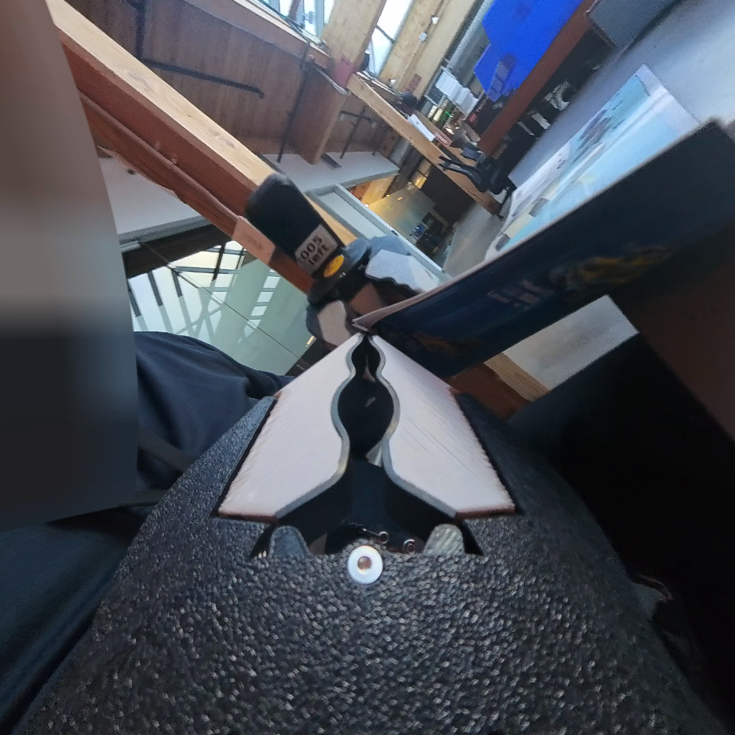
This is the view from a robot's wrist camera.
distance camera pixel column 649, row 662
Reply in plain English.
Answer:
About 44 mm from the camera.
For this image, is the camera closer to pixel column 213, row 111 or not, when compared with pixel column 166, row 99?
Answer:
No.
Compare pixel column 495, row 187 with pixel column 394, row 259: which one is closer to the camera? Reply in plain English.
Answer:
Pixel column 394, row 259 is nearer.
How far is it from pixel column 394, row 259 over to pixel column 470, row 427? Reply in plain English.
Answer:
Close to 171 mm.
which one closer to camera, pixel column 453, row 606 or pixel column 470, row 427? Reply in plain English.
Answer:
Pixel column 453, row 606 is in front.
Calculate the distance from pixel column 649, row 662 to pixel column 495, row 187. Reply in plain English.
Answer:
About 3533 mm, straight-line.
